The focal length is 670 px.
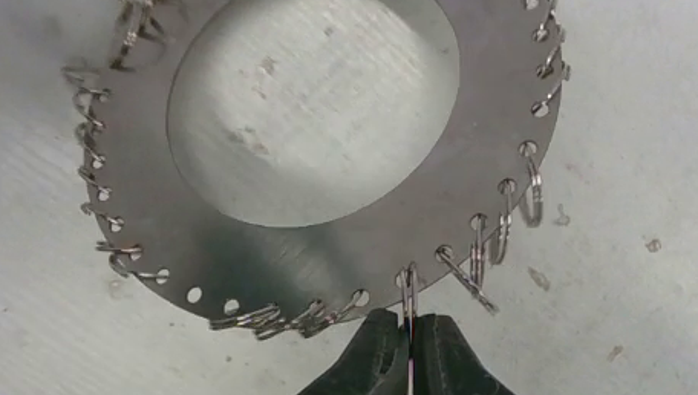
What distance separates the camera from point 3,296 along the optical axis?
0.242m

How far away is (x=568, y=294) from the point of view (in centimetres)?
23.9

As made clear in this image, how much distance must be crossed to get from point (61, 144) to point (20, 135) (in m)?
0.014

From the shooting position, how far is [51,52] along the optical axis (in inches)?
9.15

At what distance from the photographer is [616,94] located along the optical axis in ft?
0.758

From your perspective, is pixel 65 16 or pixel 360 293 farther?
pixel 65 16

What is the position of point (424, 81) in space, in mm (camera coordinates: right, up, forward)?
(27, 40, 232)

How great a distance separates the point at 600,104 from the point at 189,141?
144mm

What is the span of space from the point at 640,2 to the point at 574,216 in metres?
0.079

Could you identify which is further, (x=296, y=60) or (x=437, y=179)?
(x=296, y=60)

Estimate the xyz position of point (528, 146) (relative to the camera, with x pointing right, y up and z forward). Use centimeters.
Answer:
(4.7, 1.3, 17.1)

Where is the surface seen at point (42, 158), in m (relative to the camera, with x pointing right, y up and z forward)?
(-0.102, 0.013, 0.236)

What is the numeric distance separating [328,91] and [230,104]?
0.109 ft

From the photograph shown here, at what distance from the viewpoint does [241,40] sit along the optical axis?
231mm

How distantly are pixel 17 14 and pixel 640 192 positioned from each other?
8.70 inches

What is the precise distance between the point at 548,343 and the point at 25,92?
202 mm

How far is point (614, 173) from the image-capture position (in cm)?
23.4

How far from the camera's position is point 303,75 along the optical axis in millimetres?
232

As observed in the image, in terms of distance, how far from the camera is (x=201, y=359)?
9.57 inches

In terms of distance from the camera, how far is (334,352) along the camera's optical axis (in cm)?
24.2

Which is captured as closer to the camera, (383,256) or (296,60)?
(383,256)
